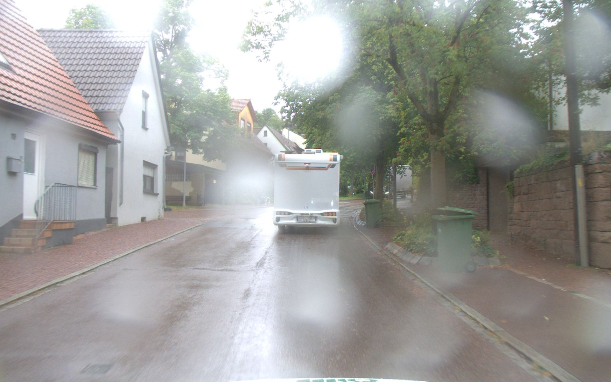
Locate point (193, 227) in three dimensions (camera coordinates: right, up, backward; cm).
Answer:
(-431, -139, -1902)

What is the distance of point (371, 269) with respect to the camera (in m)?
9.90

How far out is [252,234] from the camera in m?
16.8

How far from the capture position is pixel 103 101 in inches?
682

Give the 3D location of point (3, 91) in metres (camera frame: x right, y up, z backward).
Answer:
(-6.64, 1.99, -11.11)

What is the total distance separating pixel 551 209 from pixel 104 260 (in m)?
9.98

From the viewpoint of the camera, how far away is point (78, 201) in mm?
14457

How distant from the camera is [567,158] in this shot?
36.4 feet

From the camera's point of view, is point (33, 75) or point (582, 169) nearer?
point (582, 169)

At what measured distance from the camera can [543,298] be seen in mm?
7111

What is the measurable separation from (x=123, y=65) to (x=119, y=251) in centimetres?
919

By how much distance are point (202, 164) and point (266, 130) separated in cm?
2520

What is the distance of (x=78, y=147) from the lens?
1447cm

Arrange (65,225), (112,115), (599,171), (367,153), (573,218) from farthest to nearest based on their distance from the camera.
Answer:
(367,153)
(112,115)
(65,225)
(573,218)
(599,171)

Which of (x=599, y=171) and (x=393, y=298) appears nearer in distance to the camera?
(x=393, y=298)

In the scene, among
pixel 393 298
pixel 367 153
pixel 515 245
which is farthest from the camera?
pixel 367 153

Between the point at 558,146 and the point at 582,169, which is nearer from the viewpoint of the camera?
the point at 582,169

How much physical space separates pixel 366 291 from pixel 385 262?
3.23 m

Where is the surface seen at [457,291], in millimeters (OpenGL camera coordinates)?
(2180, -1467, -7645)

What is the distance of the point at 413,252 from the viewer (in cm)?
1100

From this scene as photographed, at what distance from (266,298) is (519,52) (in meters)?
6.41

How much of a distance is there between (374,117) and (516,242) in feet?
21.6

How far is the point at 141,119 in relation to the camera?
64.2 ft
